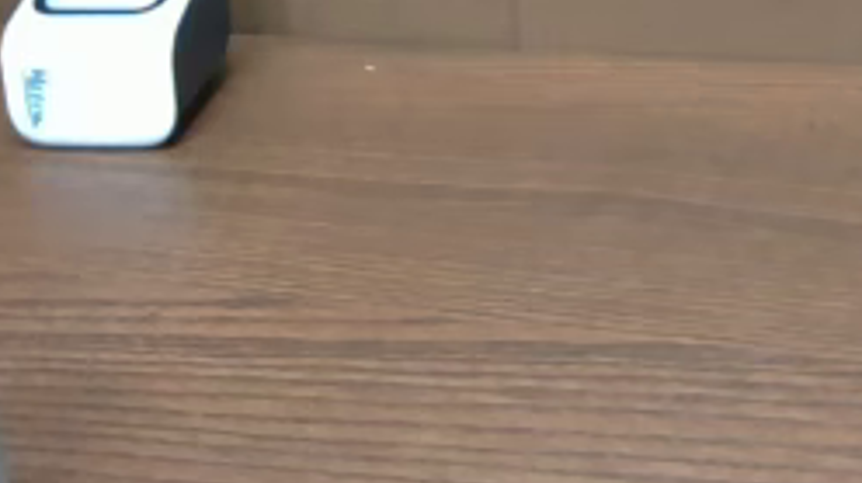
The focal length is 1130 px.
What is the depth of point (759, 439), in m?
0.361
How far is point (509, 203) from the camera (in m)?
0.502
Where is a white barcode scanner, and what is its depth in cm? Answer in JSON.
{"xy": [119, 29], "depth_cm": 54.9}
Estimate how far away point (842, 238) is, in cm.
46.4
